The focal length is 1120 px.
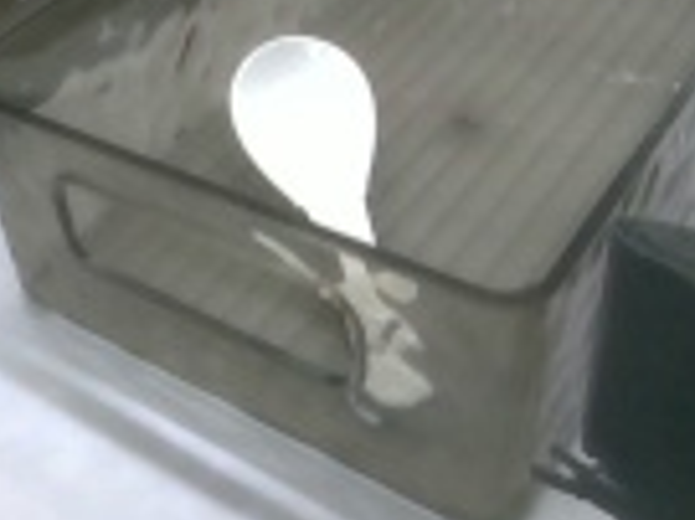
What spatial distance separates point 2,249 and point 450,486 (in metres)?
0.155

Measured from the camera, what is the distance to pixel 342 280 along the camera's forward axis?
0.220 m

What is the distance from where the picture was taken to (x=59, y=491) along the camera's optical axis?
0.267 meters

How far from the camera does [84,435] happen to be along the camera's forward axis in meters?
0.278

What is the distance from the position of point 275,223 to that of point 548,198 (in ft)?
0.440

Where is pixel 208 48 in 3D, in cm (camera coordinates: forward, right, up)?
(35.4, -4.5, 6.7)

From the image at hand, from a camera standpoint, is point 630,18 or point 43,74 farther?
point 630,18

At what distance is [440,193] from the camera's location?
33.7 centimetres

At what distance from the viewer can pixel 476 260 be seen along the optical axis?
12.50 inches

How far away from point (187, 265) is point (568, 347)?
0.092m

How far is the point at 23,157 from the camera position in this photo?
258 millimetres

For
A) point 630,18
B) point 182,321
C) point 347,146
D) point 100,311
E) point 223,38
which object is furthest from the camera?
point 630,18

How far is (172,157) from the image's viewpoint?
35.2cm

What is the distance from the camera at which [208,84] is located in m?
0.362

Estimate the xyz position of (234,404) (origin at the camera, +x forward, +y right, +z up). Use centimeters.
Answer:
(28.0, -2.9, -3.6)

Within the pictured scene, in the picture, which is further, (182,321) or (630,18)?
(630,18)

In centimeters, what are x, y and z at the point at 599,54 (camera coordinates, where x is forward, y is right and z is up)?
(38.2, 7.9, 6.7)

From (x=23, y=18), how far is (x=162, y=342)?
9.1 cm

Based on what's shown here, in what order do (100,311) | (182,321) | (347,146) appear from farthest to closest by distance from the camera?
(347,146) → (100,311) → (182,321)

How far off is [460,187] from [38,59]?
0.128m

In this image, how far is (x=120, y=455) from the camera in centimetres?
27.4

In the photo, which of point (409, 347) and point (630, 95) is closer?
point (409, 347)

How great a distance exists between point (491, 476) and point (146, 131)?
0.157 metres
